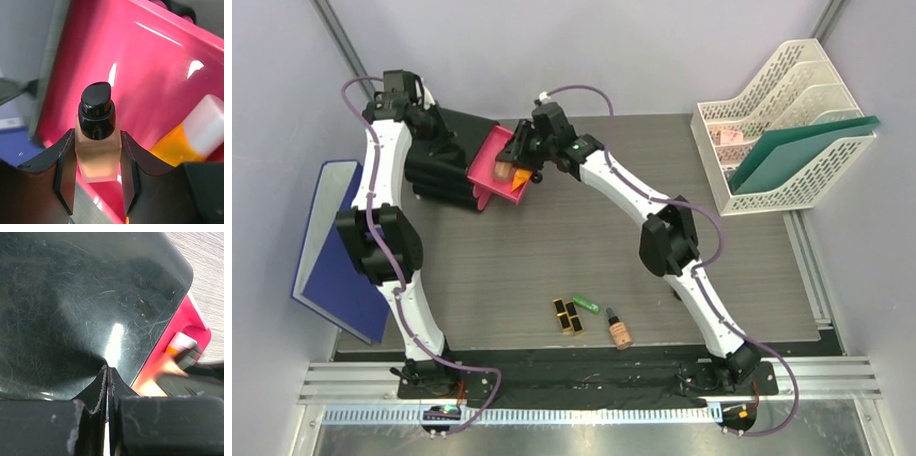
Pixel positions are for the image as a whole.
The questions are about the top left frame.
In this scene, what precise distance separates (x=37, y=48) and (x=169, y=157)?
0.482 feet

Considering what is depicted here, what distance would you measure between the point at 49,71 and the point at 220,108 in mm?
128

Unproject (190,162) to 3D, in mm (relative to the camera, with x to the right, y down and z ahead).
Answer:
(15, 10, 37)

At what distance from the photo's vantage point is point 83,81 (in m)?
0.187

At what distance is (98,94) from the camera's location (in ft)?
0.339

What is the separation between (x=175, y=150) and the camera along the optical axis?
13.2 centimetres

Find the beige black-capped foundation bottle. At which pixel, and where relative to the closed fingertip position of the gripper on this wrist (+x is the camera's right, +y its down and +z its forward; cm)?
[95,158], offset (-0.2, 1.6, -1.9)

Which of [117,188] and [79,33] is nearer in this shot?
[79,33]

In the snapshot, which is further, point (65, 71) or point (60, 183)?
point (65, 71)

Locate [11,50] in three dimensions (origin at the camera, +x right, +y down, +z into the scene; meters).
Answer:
(-0.127, -0.078, 0.223)

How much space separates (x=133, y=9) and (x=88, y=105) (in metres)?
0.093

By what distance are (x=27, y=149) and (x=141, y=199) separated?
0.379 metres

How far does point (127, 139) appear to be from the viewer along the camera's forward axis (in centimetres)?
12.1

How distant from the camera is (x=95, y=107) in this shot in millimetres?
100

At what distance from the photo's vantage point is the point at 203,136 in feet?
0.387

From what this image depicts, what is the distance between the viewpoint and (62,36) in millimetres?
140

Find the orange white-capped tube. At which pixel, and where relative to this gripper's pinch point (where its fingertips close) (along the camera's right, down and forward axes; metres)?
[195, 135], offset (0.065, -0.002, -0.027)

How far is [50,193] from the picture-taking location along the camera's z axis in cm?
6.2

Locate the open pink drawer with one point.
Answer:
(140, 65)

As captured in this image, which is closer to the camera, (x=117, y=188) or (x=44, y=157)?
(x=44, y=157)
